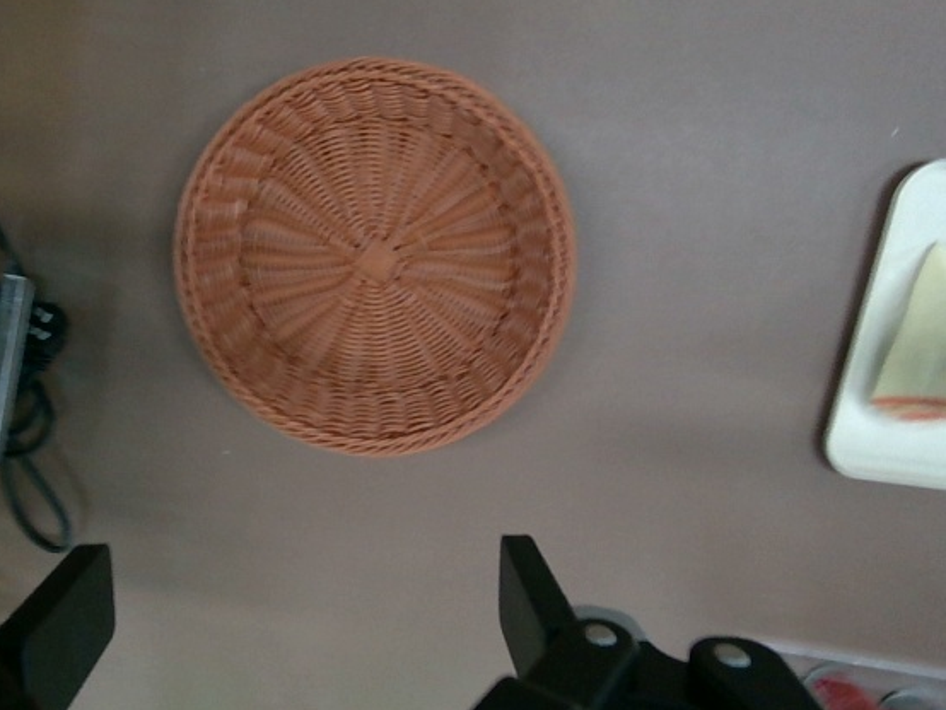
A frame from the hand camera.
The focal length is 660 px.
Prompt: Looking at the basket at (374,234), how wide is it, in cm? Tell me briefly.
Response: 29.5cm or so.

